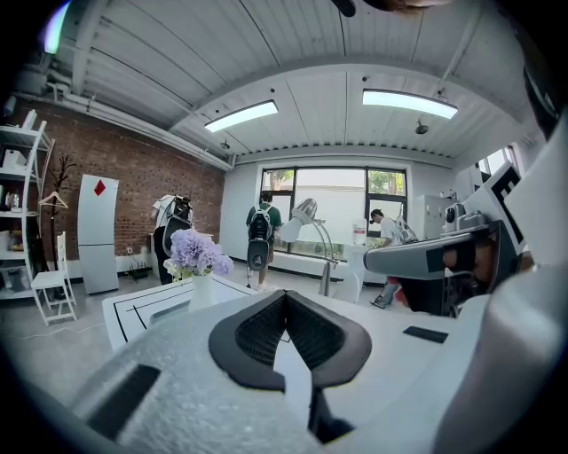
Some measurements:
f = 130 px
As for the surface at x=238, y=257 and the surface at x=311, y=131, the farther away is the surface at x=238, y=257.
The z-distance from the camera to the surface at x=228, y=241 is 349 centimetres.
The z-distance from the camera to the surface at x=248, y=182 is 333 centimetres.
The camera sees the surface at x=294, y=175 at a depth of 315 centimetres.
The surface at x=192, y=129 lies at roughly 205 centimetres from the camera.
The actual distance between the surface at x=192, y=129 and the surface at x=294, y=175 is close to 248 centimetres.
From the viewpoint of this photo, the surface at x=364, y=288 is 226 centimetres away.
